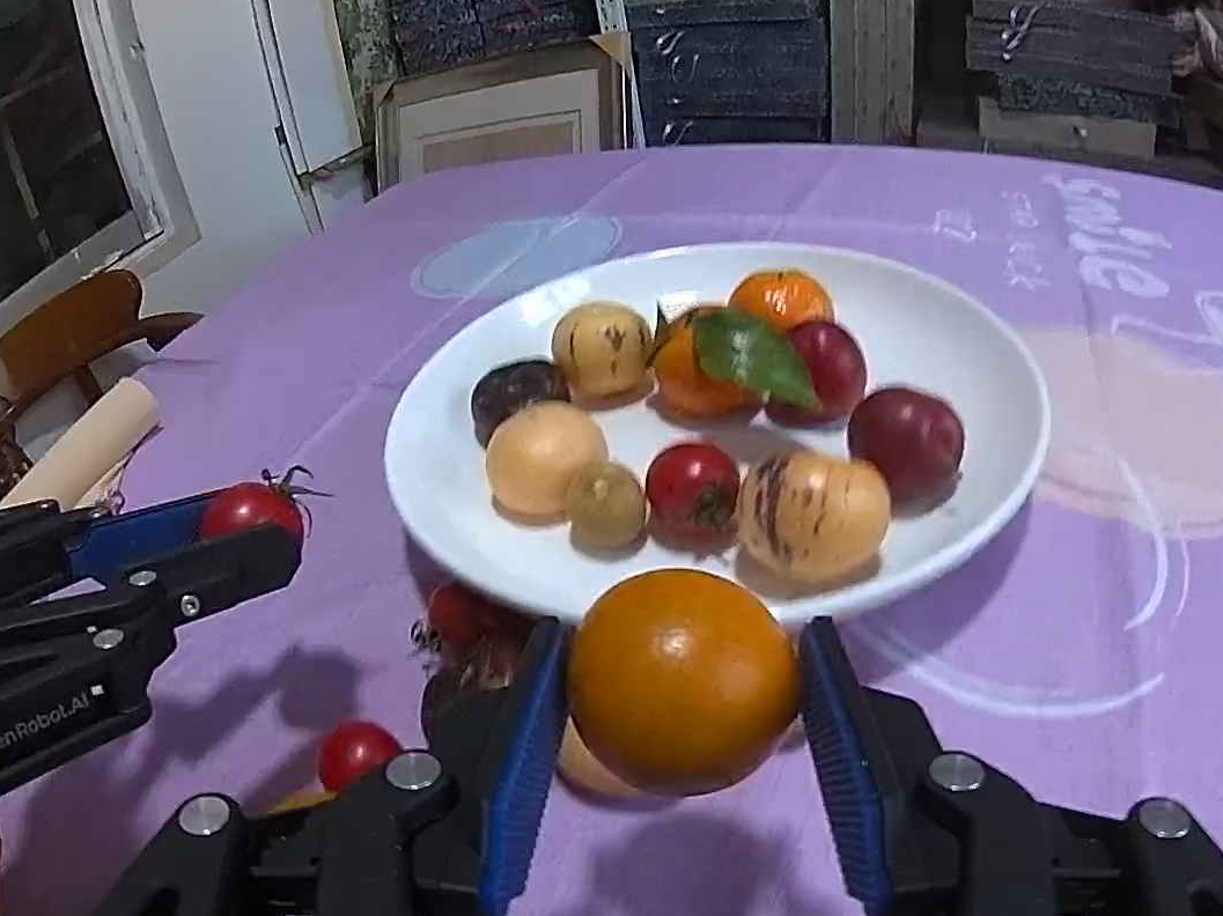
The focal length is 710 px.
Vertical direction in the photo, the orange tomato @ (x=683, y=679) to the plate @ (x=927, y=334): up.
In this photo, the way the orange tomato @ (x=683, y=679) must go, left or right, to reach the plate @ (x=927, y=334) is right.
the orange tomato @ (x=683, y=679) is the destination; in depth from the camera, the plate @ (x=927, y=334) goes closer
